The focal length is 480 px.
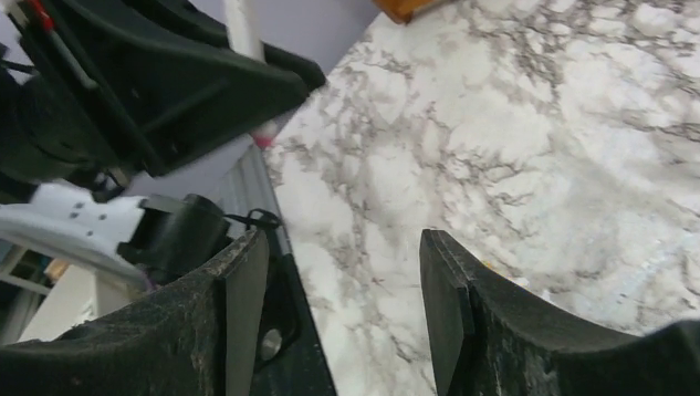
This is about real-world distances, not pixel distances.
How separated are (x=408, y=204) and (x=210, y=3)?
16.05 inches

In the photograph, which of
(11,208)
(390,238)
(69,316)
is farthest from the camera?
(69,316)

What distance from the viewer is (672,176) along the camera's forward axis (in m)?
0.270

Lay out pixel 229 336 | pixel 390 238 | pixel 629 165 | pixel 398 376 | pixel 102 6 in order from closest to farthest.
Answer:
pixel 229 336 < pixel 102 6 < pixel 629 165 < pixel 398 376 < pixel 390 238

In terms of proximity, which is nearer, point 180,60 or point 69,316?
point 180,60

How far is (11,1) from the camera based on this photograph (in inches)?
7.95

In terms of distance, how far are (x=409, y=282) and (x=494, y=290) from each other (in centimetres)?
29.6

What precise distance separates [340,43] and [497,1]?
0.947 feet

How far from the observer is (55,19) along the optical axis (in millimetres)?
198

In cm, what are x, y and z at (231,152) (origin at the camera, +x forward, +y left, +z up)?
(76.8, 18.8, 7.4)

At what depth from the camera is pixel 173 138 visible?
0.226 meters

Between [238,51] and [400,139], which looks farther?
[400,139]

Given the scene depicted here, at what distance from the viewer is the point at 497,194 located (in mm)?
360

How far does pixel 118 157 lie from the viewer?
221 millimetres

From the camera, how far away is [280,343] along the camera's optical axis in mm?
464

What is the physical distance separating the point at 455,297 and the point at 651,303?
0.207 metres

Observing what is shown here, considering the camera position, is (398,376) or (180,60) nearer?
(180,60)

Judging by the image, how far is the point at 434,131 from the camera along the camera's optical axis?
451mm

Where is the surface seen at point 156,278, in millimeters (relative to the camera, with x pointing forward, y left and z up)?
(455, 180, -74)

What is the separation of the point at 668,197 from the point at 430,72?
0.285 m

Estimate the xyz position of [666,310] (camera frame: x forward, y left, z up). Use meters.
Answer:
(0.243, -0.164, -0.058)

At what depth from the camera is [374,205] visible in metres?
0.463

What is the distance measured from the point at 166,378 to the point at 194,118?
0.533ft
